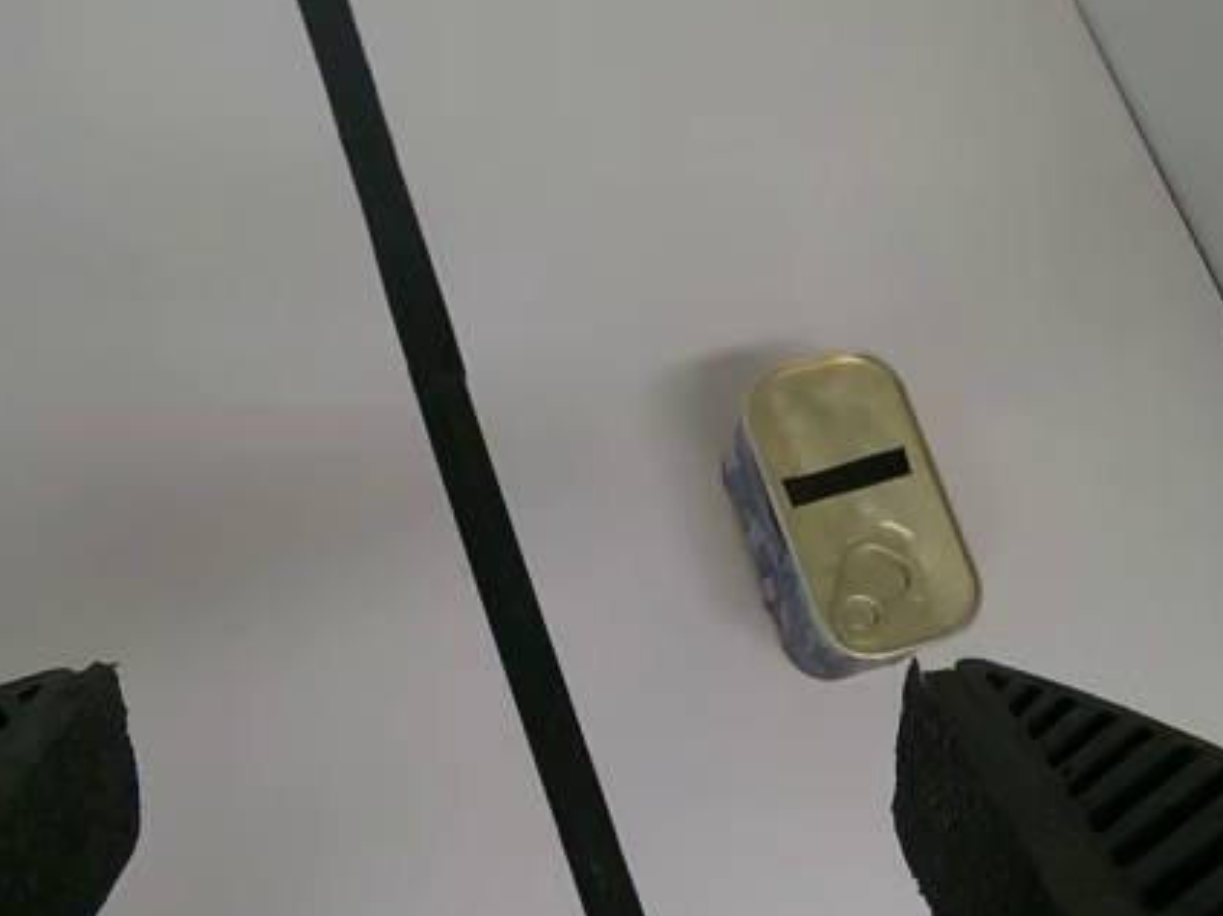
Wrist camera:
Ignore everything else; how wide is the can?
0.065 meters

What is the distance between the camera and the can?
0.356 meters

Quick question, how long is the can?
0.102 meters

